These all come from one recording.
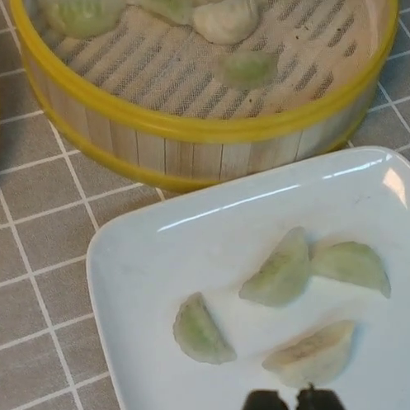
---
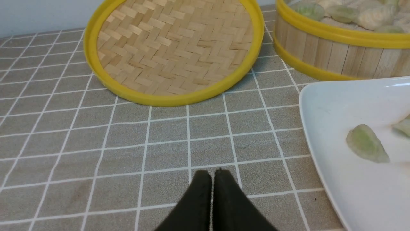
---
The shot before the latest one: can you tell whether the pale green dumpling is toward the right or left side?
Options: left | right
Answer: right
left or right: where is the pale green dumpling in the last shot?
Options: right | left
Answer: right
